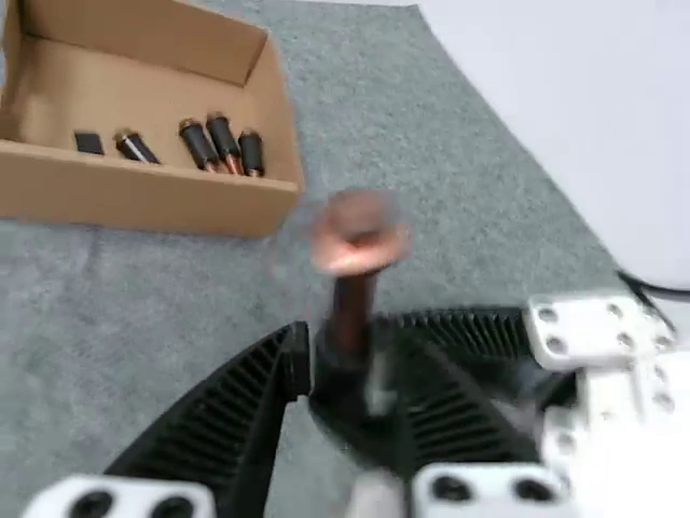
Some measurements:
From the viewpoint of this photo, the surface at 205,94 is 43.7 cm away.
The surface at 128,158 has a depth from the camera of 35.5 cm.
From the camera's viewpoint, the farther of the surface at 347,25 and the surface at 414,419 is the surface at 347,25.
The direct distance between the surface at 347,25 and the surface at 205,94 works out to 27.1 cm.
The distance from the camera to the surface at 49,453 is 26.2 cm.
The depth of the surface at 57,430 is 26.9 cm.
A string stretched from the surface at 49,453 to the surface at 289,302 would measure 17.3 cm.
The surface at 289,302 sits 36.7 cm from the camera.
